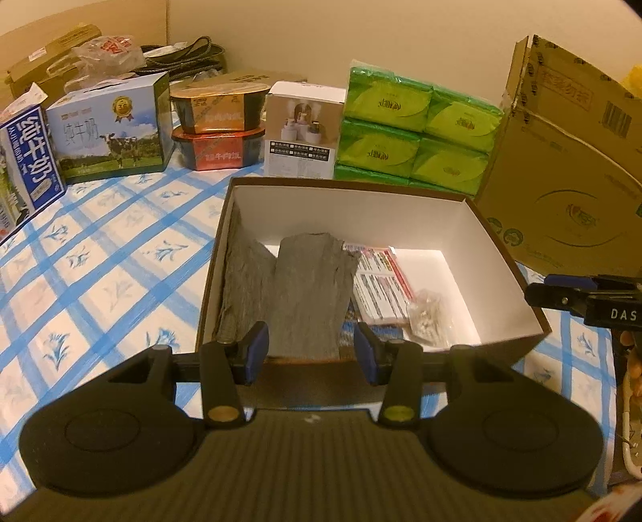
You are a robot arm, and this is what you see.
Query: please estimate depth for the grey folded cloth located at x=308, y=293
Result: 342 millimeters
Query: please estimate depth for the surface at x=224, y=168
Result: 601 millimeters
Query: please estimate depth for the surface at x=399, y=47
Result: 800 millimeters
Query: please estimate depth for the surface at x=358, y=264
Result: 403 millimeters
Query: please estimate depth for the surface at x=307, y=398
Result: 251 millimeters
